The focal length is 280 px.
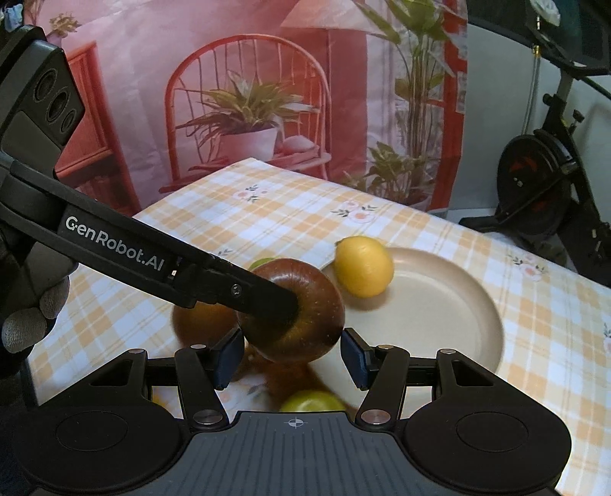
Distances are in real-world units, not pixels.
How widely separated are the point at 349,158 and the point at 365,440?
803 millimetres

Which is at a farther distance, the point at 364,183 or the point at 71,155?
the point at 364,183

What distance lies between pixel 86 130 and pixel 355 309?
2.291 ft

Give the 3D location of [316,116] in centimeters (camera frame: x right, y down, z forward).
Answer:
(6.1, -38.4, 65.6)

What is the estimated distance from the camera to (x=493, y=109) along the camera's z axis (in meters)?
0.94

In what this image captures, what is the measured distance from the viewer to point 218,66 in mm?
512

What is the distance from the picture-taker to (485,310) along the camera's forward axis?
229 mm

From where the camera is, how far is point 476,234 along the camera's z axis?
0.36 meters

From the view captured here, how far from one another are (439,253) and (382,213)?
116 mm

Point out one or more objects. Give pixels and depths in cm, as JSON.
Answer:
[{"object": "green fruit", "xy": [311, 401], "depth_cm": 16.7}]

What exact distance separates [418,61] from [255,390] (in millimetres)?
872

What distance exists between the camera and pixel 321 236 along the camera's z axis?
37.7cm

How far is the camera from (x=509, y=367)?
7.77 inches

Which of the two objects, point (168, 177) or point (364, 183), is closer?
point (168, 177)

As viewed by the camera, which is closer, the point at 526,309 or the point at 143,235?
the point at 143,235

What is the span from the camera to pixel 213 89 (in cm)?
54.5

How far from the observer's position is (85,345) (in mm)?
258

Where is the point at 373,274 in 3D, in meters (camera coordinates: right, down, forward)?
(0.073, 0.007, 0.253)
